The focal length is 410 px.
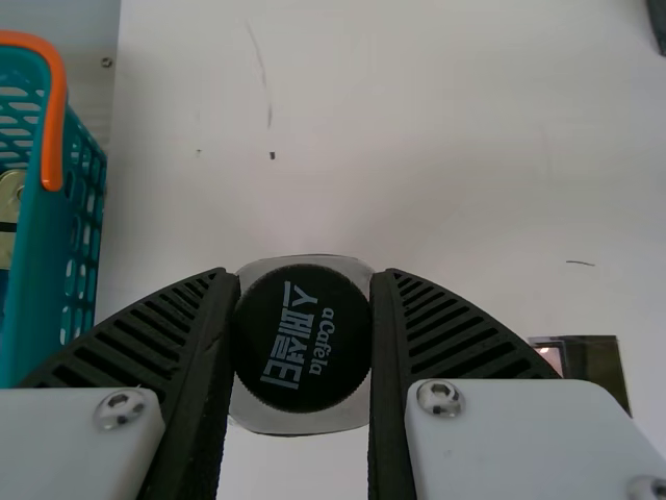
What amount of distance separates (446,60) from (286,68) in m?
0.139

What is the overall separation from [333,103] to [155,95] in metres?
0.144

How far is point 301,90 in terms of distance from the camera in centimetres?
33.5

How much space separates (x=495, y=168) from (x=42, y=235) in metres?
0.320

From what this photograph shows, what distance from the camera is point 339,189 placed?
315mm

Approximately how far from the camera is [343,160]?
321 mm

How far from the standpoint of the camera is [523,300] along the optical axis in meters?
0.302

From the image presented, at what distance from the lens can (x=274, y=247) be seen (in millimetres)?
301

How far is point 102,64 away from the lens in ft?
1.584

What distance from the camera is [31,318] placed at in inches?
8.66

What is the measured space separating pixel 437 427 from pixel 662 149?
39.7 centimetres

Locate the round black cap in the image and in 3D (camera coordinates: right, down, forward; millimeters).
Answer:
[302,339], at (-8, 25, 106)

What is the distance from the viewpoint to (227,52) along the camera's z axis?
340 millimetres

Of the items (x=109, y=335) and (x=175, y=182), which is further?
(x=175, y=182)

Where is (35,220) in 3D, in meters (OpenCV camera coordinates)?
(-0.169, -0.013, 0.228)

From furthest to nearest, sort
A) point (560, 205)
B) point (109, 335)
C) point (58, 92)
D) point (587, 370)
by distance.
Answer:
1. point (560, 205)
2. point (587, 370)
3. point (58, 92)
4. point (109, 335)

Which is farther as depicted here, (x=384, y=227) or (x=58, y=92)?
(x=384, y=227)

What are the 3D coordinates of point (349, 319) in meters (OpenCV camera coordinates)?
(0.004, 0.020, 0.108)
